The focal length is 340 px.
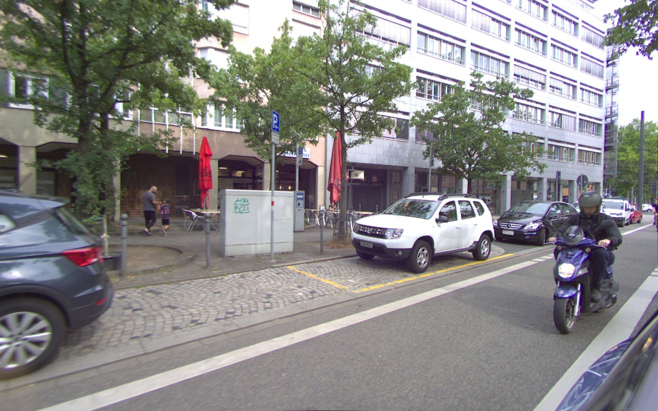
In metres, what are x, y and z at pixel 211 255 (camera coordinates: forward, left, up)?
(7.89, 2.62, -1.20)

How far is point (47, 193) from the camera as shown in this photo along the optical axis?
3.61m

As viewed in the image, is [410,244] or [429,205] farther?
[429,205]

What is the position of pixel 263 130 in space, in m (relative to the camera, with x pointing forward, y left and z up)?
(16.21, 2.94, 3.27)

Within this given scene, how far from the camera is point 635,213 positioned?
85.4ft

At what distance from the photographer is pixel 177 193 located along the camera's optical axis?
65.2 feet

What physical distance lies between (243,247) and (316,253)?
1.75m

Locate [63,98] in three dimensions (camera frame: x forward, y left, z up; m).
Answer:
(6.44, 4.94, 1.88)

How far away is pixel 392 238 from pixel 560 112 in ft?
123

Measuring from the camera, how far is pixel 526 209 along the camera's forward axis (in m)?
14.1

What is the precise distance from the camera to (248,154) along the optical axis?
1939 cm

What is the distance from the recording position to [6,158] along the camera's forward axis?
18975 mm

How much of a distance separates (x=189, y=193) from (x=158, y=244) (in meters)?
12.1

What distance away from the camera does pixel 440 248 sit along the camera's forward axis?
763 centimetres

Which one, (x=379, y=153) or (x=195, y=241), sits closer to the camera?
(x=195, y=241)

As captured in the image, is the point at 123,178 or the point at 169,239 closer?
the point at 169,239

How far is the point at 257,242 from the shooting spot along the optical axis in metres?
8.04

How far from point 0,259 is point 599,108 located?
165ft

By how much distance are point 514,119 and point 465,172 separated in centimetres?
1141

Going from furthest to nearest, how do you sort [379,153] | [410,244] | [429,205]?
[379,153]
[429,205]
[410,244]

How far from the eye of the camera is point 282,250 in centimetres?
835

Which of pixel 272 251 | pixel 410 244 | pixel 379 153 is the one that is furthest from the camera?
pixel 379 153

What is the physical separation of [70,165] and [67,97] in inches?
48.5
